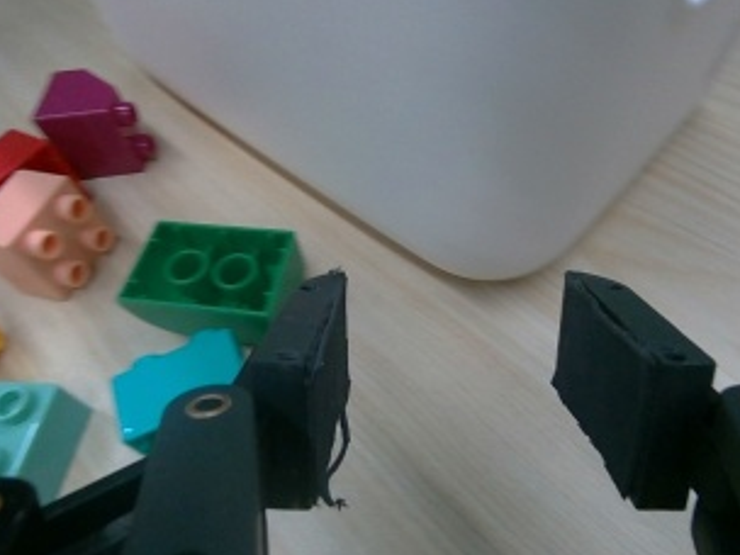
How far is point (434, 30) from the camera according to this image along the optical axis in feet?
0.357

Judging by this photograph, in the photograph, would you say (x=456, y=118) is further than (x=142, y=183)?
No

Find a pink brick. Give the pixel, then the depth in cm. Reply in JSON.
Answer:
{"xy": [40, 234], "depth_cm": 17.4}

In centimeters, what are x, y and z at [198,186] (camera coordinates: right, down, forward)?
(-7.0, -3.8, 22.3)

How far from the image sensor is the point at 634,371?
0.071 meters

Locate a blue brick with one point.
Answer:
[176,380]

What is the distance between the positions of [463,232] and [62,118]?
0.159m

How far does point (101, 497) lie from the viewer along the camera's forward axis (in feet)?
0.207

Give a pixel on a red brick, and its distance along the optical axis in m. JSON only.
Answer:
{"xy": [8, 157], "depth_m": 0.195}

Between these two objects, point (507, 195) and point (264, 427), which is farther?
point (507, 195)

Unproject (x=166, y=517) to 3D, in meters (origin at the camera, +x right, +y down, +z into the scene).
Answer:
(-0.019, 0.023, 0.051)

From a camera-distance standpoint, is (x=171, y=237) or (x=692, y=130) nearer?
(x=171, y=237)

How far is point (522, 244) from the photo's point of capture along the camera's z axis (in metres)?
0.153

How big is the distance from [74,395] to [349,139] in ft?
0.385

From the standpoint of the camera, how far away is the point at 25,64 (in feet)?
0.953

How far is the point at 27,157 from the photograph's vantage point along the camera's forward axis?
0.638 ft

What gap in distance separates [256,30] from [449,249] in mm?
85

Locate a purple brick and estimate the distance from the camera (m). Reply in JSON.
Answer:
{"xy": [86, 103], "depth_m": 0.209}

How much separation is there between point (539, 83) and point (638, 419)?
73 mm

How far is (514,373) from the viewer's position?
6.29 inches

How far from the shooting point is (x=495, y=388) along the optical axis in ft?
0.517

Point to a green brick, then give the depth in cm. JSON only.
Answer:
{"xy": [212, 278], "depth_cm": 17.0}
